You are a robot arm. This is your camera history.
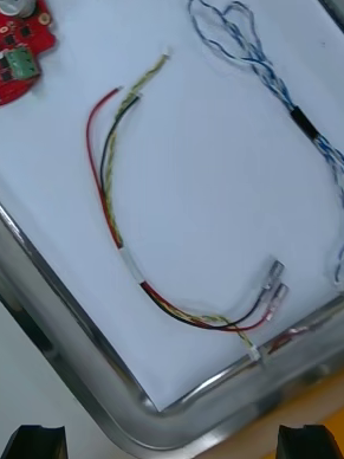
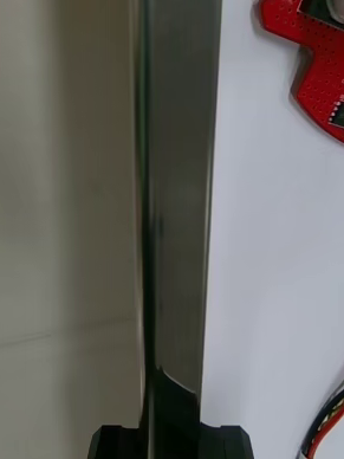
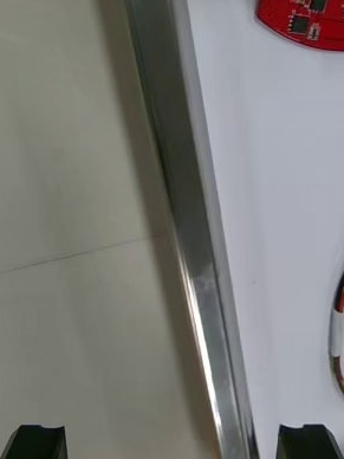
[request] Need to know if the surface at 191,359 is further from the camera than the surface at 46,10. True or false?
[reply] true
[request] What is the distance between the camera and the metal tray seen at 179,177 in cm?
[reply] 15.0
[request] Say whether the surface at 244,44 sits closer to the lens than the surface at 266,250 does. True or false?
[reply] true
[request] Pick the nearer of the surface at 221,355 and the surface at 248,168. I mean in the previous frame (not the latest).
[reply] surface at 248,168
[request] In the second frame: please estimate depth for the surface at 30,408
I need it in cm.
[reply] 14.8
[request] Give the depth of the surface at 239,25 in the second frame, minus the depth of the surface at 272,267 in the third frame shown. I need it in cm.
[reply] -7.9
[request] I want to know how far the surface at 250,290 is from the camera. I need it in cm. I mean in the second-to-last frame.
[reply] 15.9
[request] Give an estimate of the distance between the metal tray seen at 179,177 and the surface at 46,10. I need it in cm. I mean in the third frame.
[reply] 6.4
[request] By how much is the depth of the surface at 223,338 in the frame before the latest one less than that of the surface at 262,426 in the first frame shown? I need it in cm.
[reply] 12.1
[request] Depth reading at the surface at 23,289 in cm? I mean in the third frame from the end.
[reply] 27.2
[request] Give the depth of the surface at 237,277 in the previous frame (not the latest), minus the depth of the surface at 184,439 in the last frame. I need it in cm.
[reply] -7.1
